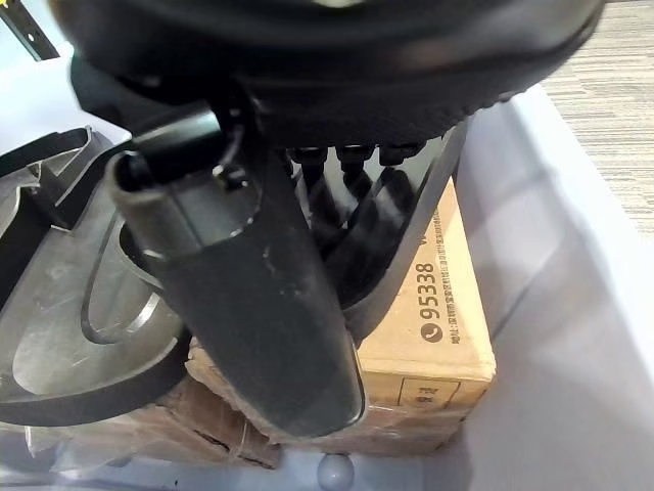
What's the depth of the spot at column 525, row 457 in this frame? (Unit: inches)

Close to 5.5 in.

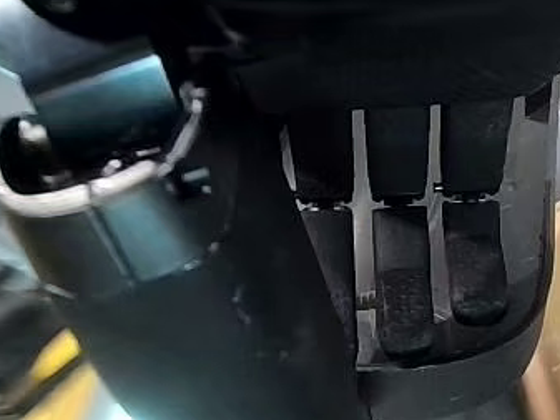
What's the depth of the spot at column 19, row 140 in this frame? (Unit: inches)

Close to 2.2 in.

